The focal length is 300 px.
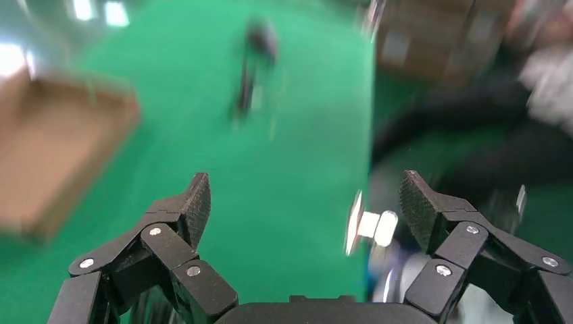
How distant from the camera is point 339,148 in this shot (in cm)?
40.6

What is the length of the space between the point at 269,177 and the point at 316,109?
0.421ft

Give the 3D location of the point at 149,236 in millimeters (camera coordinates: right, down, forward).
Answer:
(-49, 25, 104)

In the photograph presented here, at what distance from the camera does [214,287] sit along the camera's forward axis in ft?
0.27

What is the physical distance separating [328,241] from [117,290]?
27.9 centimetres

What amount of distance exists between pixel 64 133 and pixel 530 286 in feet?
1.58

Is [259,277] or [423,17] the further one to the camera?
[423,17]

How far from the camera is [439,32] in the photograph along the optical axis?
5.204 ft

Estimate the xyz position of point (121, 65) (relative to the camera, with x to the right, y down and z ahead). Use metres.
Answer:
(-0.257, -0.156, 0.454)

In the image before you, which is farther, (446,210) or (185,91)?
(185,91)

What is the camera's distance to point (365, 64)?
0.48m

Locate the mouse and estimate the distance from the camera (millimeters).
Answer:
(261, 38), 492 millimeters

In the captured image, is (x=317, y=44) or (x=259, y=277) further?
(x=317, y=44)

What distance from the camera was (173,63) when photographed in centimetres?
46.0

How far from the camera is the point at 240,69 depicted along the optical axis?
461 millimetres

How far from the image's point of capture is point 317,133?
416 mm

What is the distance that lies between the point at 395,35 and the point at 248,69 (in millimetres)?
1486

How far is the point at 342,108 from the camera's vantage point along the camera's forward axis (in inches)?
17.18
